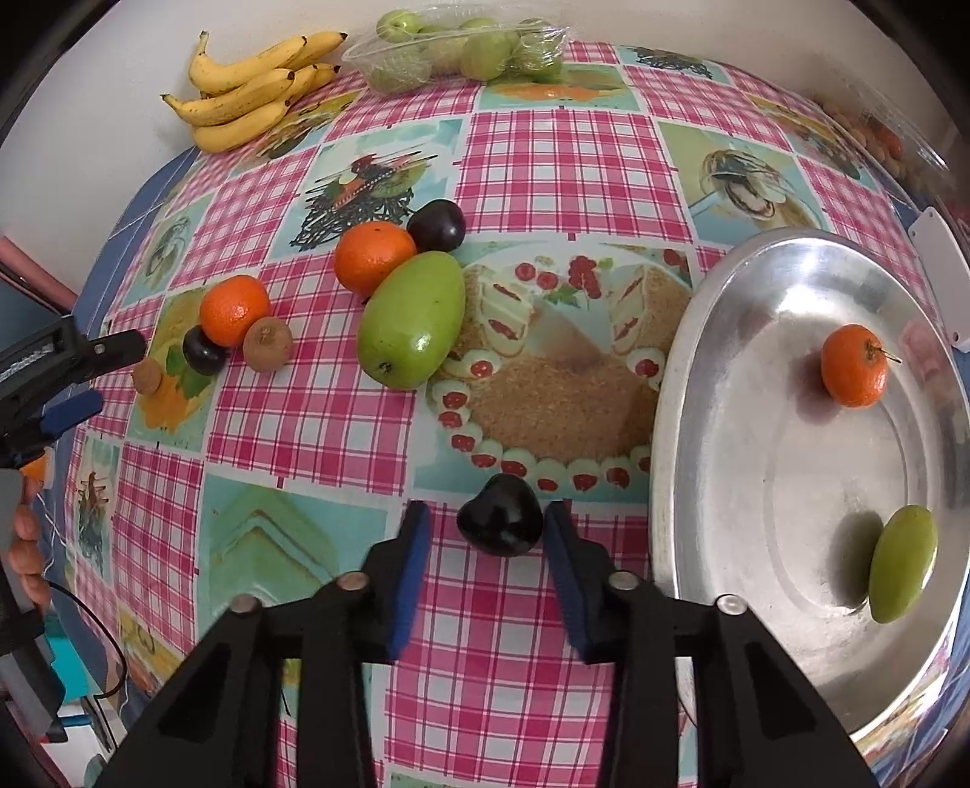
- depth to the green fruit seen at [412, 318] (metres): 0.12
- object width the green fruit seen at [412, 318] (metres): 0.03
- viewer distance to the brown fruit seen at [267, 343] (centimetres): 14
